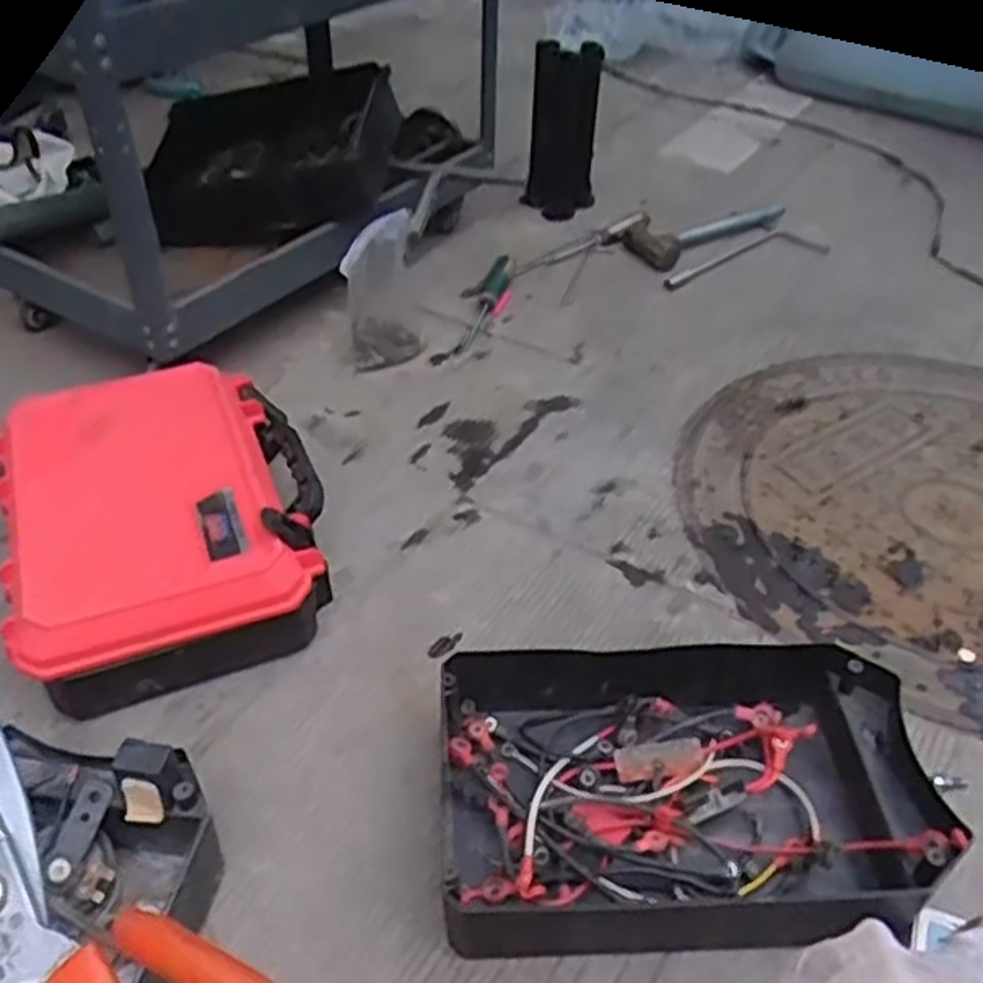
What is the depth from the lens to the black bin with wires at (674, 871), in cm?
71.8
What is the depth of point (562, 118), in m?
1.411
